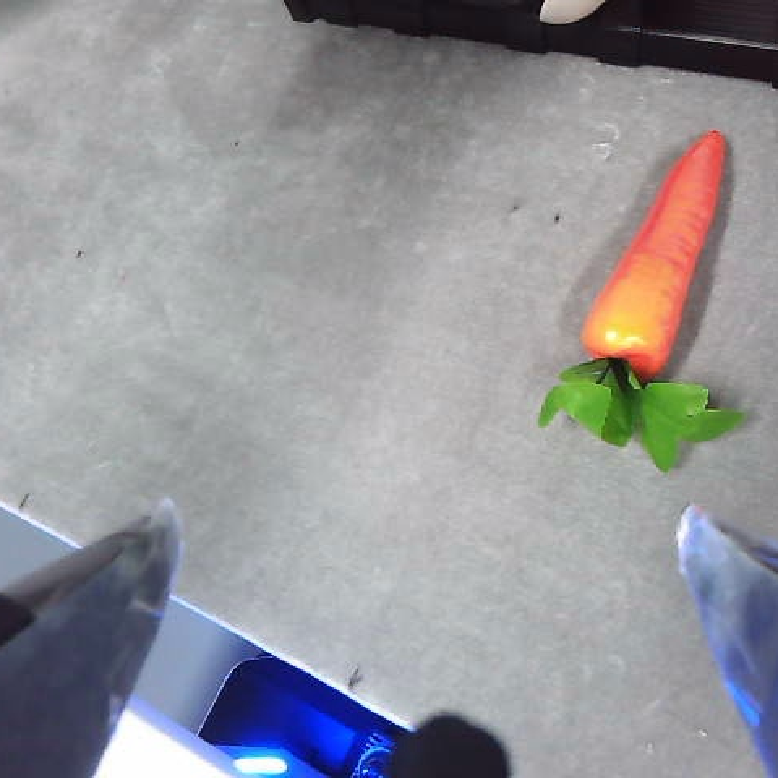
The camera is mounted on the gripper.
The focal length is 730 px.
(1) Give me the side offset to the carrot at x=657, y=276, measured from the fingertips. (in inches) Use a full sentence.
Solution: For the fingers to line up with the carrot at x=657, y=276, the hand should shift 3.9in to the right.
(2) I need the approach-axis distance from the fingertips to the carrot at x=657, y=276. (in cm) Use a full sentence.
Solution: To be level with the carrot at x=657, y=276, the gripper must still advance 20.5cm.
